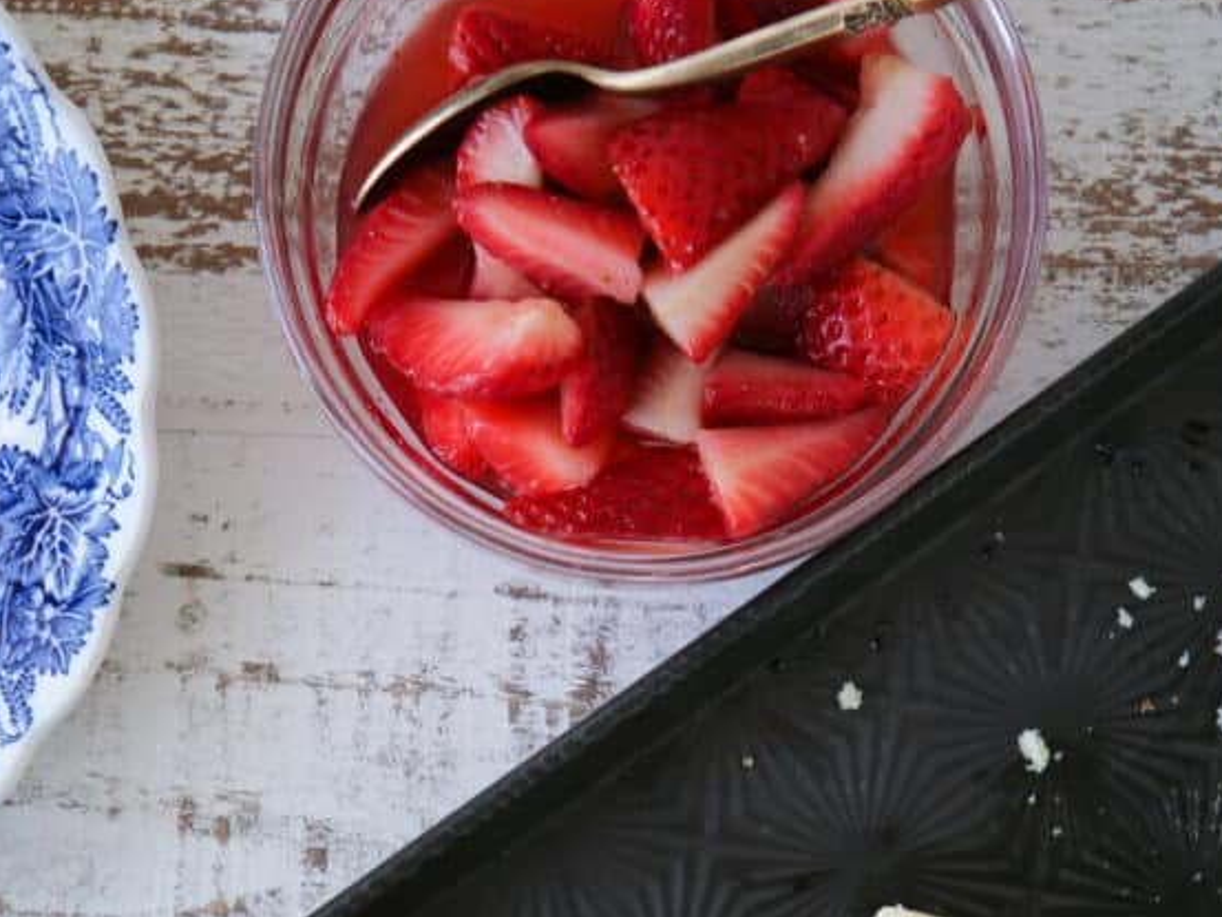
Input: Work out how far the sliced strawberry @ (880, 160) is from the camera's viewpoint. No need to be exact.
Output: Looks like 54 cm.
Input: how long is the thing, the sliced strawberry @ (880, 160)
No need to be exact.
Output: It measures roughly 4 cm.
